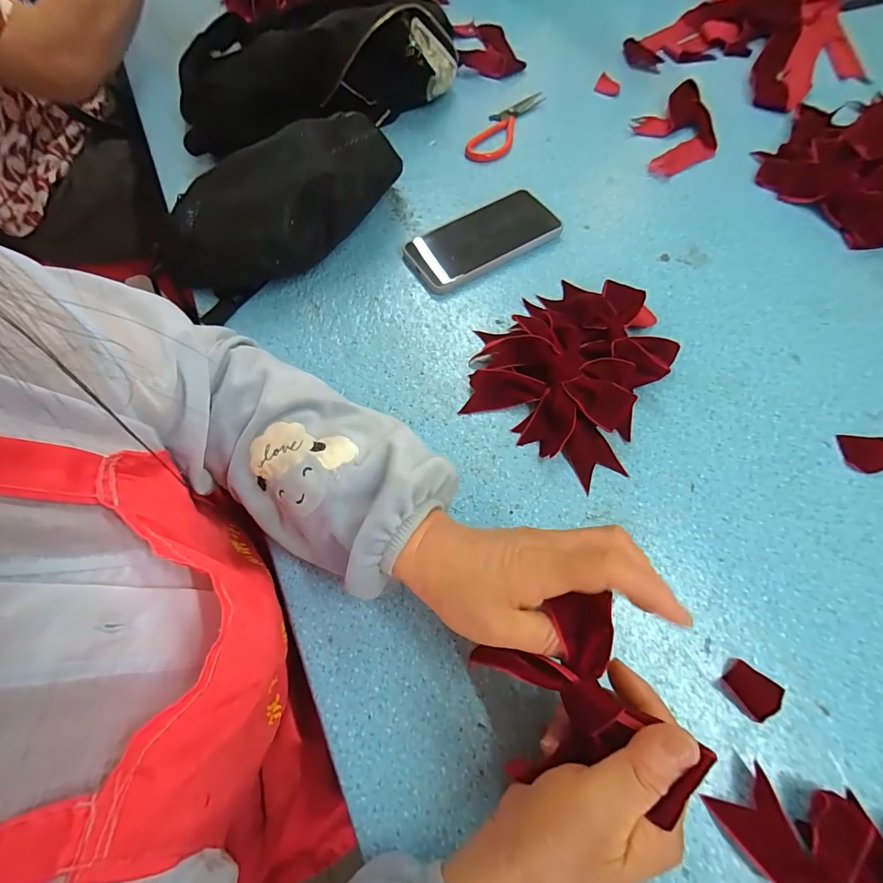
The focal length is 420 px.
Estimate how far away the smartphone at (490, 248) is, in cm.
45.9
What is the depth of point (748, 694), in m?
0.277
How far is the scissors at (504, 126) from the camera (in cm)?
55.1
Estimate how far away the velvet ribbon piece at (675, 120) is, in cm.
53.3
